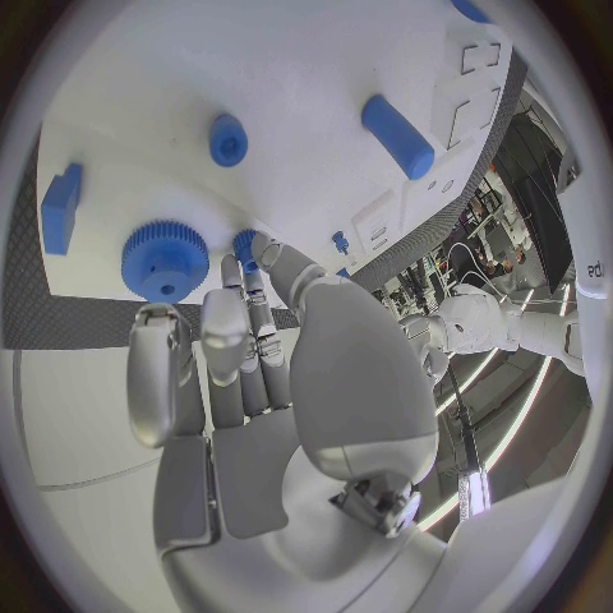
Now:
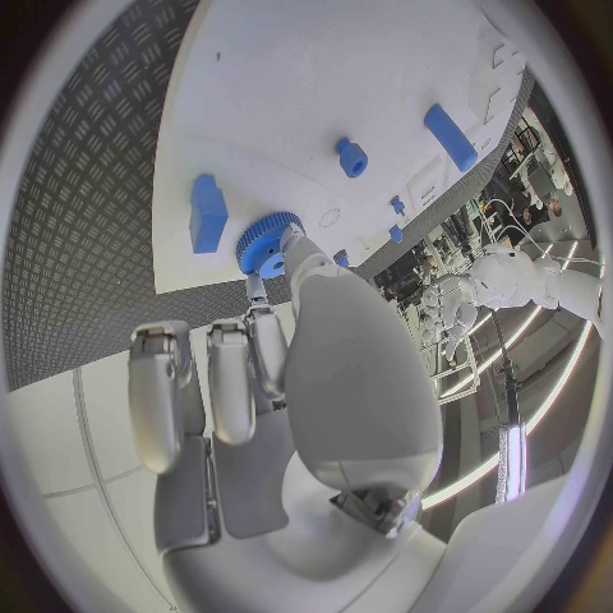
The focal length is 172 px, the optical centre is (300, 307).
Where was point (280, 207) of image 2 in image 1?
[168, 215]
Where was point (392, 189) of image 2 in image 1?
[334, 222]
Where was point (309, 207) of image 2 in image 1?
[211, 223]
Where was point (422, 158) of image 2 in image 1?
[371, 187]
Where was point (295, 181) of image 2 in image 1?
[183, 184]
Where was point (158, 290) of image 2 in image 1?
[53, 290]
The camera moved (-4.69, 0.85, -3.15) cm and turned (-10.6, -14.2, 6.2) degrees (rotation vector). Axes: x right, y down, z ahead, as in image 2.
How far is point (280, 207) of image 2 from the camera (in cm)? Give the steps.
Match in image 1: (168, 215)
Lens distortion: too large to triangulate
Depth by eye ≈ 11.8 cm
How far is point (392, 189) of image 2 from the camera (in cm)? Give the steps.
Match in image 1: (334, 222)
Lens distortion: too large to triangulate
Depth by eye ≈ 16.5 cm
